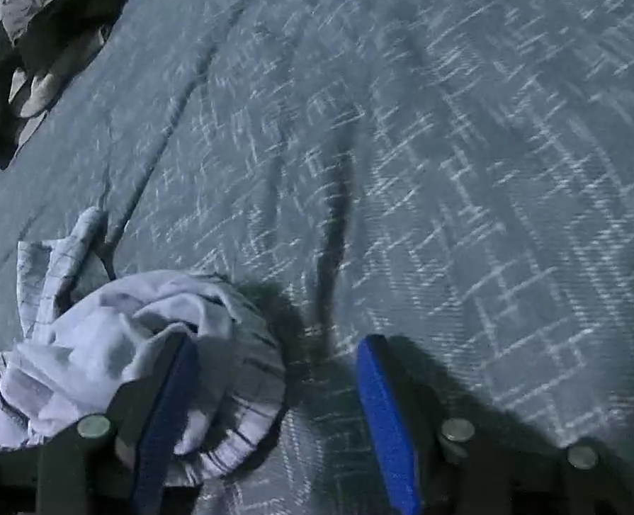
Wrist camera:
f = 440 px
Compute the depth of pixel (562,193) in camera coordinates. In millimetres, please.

Approximately 103 mm

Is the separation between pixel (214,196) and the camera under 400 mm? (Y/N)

Y

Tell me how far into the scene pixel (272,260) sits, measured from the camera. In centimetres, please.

Approximately 16.5 cm

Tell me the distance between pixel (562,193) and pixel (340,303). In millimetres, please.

Approximately 78 mm

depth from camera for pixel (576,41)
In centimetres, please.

Approximately 11.1 cm

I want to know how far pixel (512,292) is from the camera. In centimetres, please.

Approximately 10.4 cm

